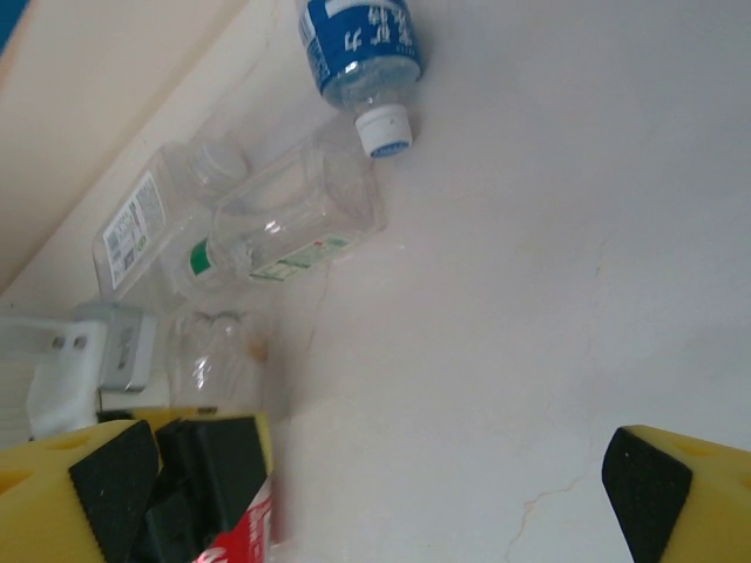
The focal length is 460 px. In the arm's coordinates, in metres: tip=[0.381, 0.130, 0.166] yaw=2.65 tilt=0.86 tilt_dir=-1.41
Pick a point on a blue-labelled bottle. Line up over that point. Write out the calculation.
Blue-labelled bottle: at (360, 41)
Where the gripper would land: (565, 400)
Error right in the image ~ -0.078 m
Error up in the image ~ 0.188 m
Image right, in the arm's axes = (cos(yaw), sin(yaw)) = (cos(2.65), sin(2.65)) = (-0.882, 0.472)
Image up, in the arm's axes = (-sin(yaw), cos(yaw)) = (-0.472, -0.882)
Move = error right * image right + error up * image up = -0.078 * (-0.882, 0.472) + 0.188 * (-0.472, -0.882) = (-0.020, -0.203) m
Goal = tip + move = (0.381, 0.130) + (-0.020, -0.203) = (0.361, -0.073) m
Length of the move = sqrt((-0.020)**2 + (-0.203)**2) = 0.204 m
Lined up to begin with (within 0.02 m)? 0.204 >= 0.02, so no
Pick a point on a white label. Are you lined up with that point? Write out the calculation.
White label: at (136, 225)
Where the gripper would land: (565, 400)
Error right in the image ~ -0.309 m
Error up in the image ~ 0.126 m
Image right, in the arm's axes = (cos(yaw), sin(yaw)) = (cos(2.65), sin(2.65)) = (-0.882, 0.472)
Image up, in the arm's axes = (-sin(yaw), cos(yaw)) = (-0.472, -0.882)
Move = error right * image right + error up * image up = -0.309 * (-0.882, 0.472) + 0.126 * (-0.472, -0.882) = (0.213, -0.257) m
Goal = tip + move = (0.381, 0.130) + (0.213, -0.257) = (0.594, -0.127) m
Length of the move = sqrt(0.213**2 + (-0.257)**2) = 0.334 m
Lined up (within 0.02 m)? 0.334 >= 0.02, so no
